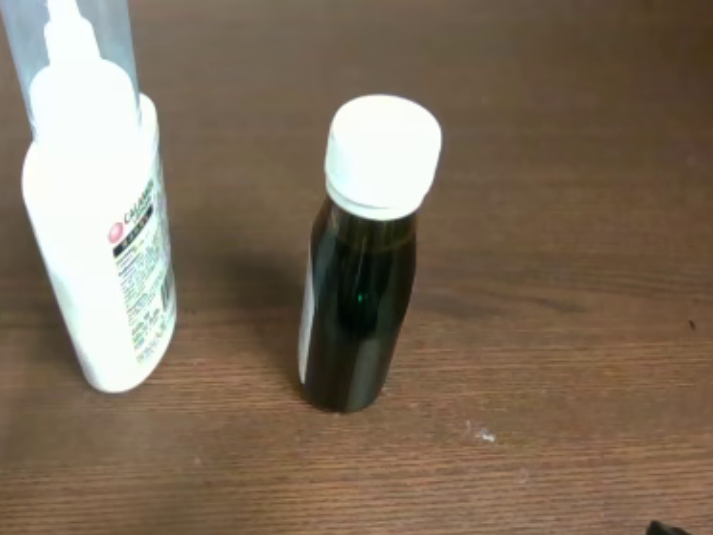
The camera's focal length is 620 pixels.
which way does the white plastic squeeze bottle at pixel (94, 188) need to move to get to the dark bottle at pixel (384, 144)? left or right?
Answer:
right
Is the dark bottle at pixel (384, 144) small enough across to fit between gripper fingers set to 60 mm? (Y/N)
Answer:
Y
